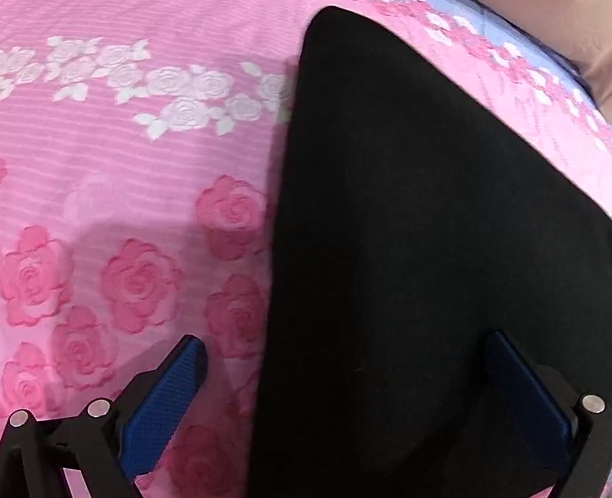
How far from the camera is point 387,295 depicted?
0.113 meters

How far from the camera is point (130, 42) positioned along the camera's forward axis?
0.538 ft

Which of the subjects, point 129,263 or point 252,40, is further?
point 252,40

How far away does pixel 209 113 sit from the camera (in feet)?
0.525

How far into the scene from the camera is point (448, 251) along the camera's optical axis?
12.4 centimetres

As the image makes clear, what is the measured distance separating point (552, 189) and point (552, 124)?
10.84 inches

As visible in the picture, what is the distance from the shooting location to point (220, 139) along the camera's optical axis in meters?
0.156

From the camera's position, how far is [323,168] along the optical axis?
0.131 m

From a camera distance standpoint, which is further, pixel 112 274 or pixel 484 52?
pixel 484 52

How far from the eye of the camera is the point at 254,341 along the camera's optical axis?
0.408 feet

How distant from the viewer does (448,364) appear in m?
0.110

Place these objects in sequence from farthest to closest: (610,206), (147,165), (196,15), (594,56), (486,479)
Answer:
(594,56) → (610,206) → (196,15) → (147,165) → (486,479)

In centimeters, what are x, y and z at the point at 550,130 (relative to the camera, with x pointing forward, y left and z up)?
(31.5, -29.4, 14.4)

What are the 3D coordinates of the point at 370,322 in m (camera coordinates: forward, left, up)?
(0.110, -0.021, -0.024)

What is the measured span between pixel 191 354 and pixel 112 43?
7.53 inches

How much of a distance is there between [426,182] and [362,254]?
43 millimetres

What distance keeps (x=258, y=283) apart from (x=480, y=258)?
3.60 inches
